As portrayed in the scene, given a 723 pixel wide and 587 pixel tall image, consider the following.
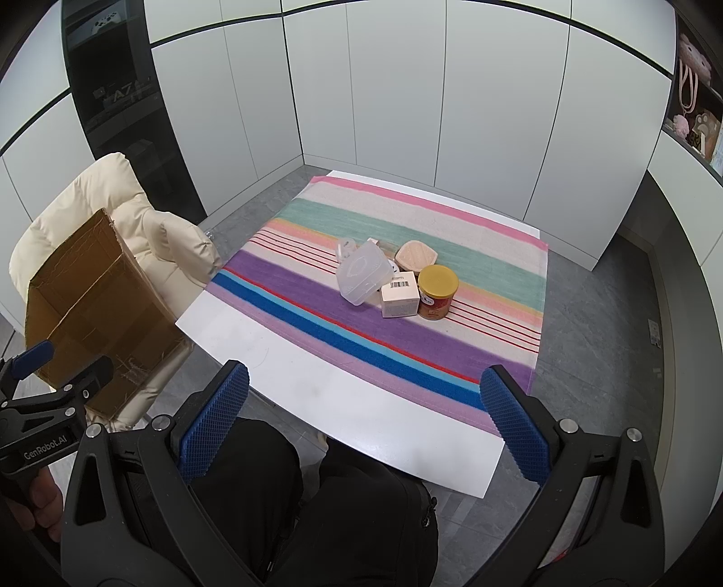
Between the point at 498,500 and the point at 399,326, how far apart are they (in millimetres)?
684

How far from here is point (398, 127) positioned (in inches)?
46.41

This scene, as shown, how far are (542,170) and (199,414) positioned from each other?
1.268 metres

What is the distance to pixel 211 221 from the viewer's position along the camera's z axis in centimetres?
132.2

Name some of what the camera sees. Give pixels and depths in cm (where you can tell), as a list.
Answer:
- yellow-lidded jar (437,292): 36.5 cm
- peach compact (416,254): 45.1 cm
- clear plastic container (364,273)
- black panel (122,99)
- barcode (399,284): 39.6 cm

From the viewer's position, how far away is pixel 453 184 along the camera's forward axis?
124.1 cm

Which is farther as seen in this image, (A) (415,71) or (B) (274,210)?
(B) (274,210)

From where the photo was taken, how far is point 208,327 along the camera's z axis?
414 mm

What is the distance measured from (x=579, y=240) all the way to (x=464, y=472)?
3.990ft

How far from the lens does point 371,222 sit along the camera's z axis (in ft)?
1.829

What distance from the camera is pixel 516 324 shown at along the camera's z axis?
0.392m

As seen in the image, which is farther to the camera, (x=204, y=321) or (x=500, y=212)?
(x=500, y=212)

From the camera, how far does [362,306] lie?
0.429 meters

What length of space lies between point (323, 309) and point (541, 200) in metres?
1.104

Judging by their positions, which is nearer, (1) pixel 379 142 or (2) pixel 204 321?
(2) pixel 204 321

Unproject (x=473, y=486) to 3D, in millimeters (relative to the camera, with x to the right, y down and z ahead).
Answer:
(135, 245, 252)

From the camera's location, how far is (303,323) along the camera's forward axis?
414 mm

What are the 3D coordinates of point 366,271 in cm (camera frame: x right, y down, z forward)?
(0.6, -1.9, 39.6)
